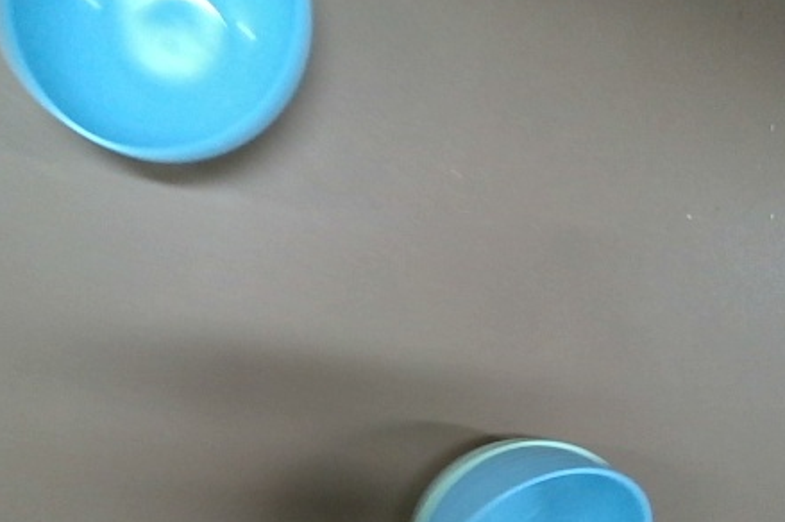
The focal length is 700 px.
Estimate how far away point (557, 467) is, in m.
0.358
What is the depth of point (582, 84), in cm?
39.5
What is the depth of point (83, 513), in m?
0.390
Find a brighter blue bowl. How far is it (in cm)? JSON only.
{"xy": [147, 36], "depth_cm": 34.7}
